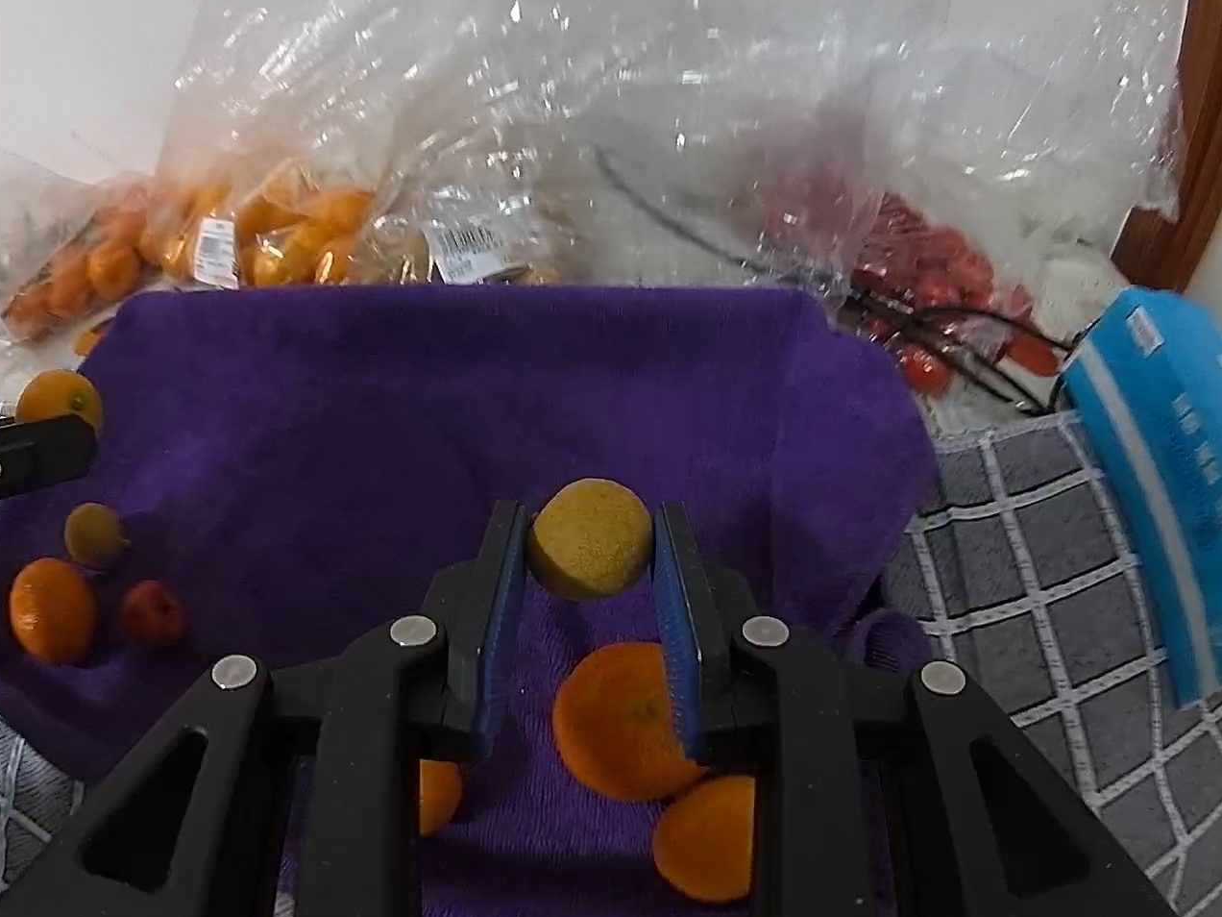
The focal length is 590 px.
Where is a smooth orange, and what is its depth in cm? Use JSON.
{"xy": [612, 719], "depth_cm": 11.8}
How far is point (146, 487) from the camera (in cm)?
19.6
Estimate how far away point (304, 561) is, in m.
0.178
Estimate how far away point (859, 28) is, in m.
0.138
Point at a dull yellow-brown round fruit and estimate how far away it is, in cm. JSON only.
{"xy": [590, 537], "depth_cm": 10.9}
